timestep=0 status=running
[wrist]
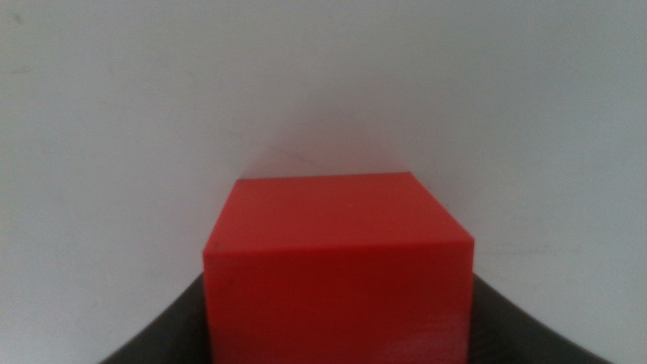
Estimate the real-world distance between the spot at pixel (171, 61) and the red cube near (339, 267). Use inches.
3 inches
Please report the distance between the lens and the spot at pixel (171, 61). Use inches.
5 inches
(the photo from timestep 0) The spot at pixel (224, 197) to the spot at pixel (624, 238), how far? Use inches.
5 inches
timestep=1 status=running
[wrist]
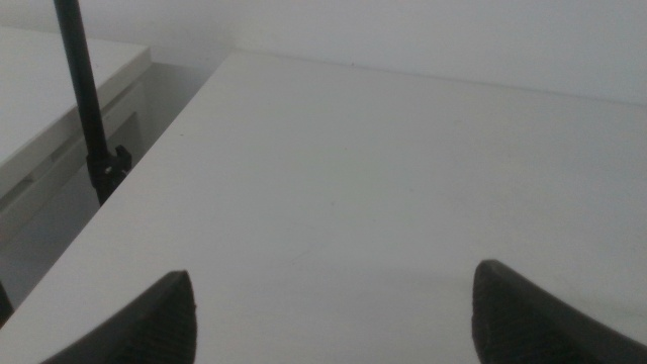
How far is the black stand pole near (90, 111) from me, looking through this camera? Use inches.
17 inches
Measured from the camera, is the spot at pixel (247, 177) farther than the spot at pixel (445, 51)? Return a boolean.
false
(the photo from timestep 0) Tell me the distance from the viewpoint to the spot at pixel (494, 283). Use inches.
6 inches
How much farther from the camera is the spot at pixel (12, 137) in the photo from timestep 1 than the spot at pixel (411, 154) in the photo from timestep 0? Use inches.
10 inches
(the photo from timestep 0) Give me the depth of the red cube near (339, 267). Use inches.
3 inches
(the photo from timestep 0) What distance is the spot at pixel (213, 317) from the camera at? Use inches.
3 inches
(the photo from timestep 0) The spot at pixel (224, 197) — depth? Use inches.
5 inches
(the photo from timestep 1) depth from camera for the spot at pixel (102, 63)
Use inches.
21 inches
